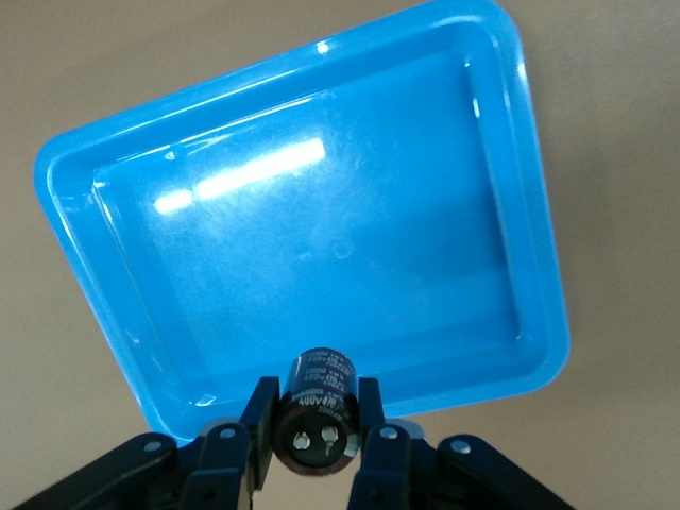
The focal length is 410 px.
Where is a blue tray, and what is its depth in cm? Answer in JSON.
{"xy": [320, 235], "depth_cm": 30.5}
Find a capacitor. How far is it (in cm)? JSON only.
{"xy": [320, 380], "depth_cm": 15.0}
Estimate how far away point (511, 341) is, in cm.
31.2
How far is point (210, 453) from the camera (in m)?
0.11
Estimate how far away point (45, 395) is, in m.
0.37
